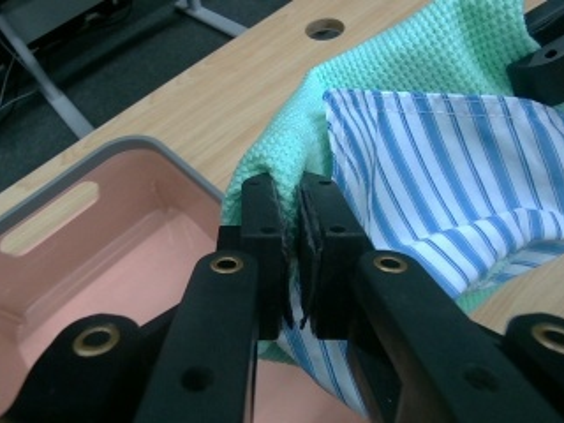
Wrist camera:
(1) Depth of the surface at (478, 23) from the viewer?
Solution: 0.132 meters
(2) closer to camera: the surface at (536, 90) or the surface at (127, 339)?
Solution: the surface at (127, 339)
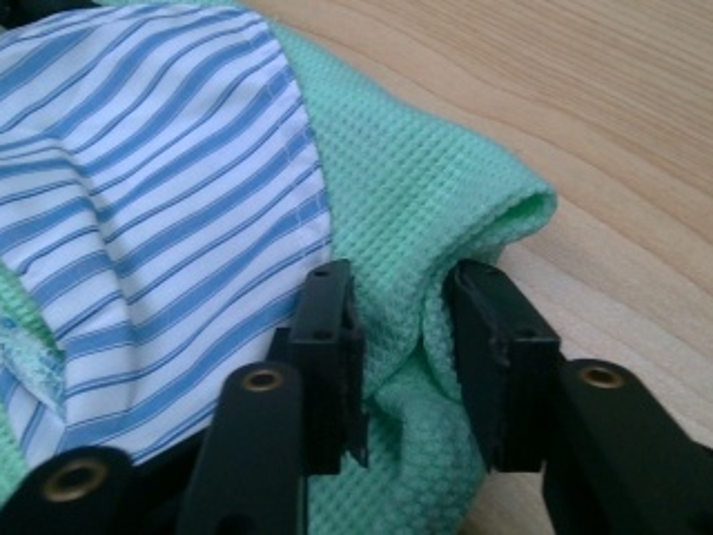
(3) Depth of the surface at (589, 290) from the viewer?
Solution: 0.117 meters
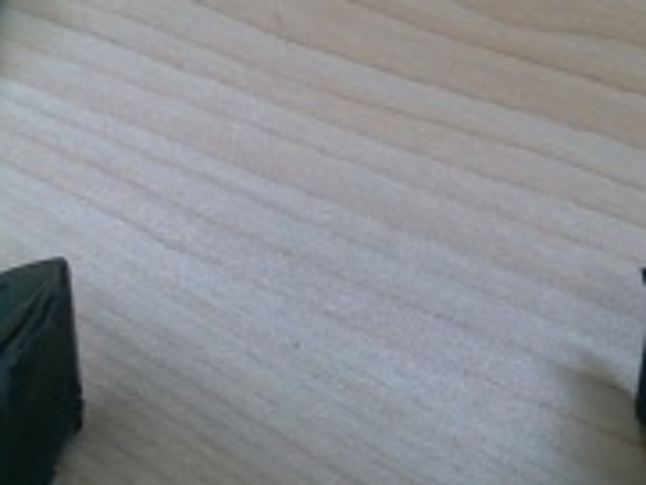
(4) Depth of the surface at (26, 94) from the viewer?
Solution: 0.130 meters
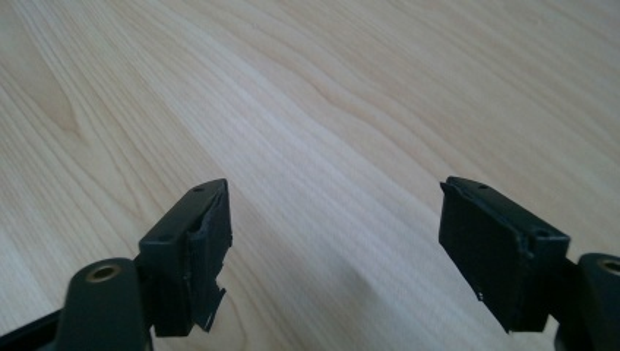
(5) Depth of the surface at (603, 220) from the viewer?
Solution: 0.166 meters
